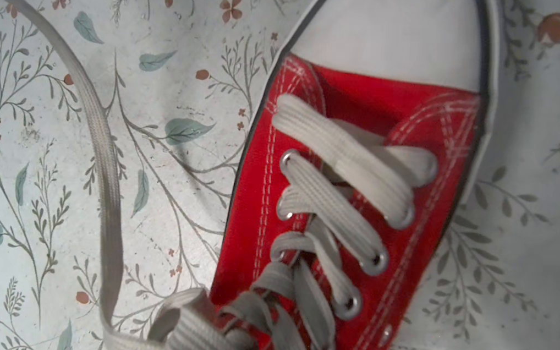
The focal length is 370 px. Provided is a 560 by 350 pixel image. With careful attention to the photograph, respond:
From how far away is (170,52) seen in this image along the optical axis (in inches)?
8.34

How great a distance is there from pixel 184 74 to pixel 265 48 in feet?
0.163

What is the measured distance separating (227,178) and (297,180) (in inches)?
2.98

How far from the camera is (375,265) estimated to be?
0.118 m

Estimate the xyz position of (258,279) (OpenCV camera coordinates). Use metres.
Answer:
(-0.008, 0.032, 0.121)

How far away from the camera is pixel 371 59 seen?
13.4cm

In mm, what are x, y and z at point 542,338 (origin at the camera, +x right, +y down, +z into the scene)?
(99, 58, 149)

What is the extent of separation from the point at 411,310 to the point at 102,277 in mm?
166

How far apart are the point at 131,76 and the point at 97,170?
0.057 meters

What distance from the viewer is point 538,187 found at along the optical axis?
0.503 ft

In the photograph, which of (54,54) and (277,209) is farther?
(54,54)

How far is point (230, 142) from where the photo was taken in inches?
7.70

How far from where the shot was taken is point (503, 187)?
0.157 meters

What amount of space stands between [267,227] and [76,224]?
156 millimetres

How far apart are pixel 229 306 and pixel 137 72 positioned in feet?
0.524

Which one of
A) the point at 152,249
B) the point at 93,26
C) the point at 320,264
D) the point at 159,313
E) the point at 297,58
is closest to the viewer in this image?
the point at 159,313

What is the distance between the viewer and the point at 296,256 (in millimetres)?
122

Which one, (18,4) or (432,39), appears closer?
(432,39)

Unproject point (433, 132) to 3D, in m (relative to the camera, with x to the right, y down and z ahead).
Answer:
(0.048, -0.012, 0.123)

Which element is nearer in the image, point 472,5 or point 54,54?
point 472,5

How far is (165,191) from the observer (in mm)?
206

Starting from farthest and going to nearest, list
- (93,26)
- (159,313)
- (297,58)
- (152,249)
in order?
1. (93,26)
2. (152,249)
3. (297,58)
4. (159,313)

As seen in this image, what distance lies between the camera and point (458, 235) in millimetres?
160
